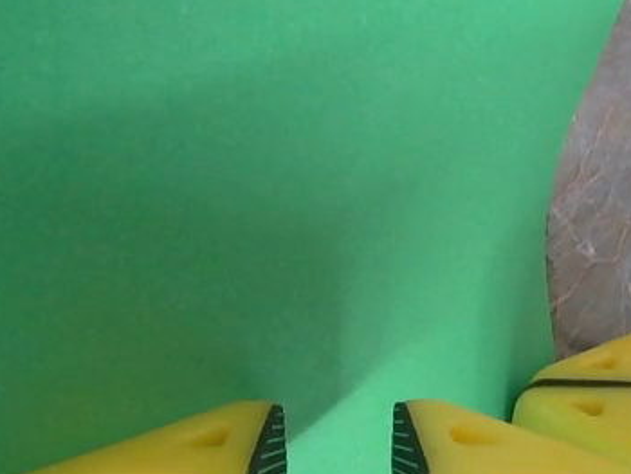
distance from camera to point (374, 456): 4 inches
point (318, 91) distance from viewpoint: 3 inches
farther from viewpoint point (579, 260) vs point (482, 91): Point (579, 260)
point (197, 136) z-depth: 3 inches
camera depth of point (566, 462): 3 inches
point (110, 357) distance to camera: 3 inches
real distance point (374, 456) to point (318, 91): 2 inches
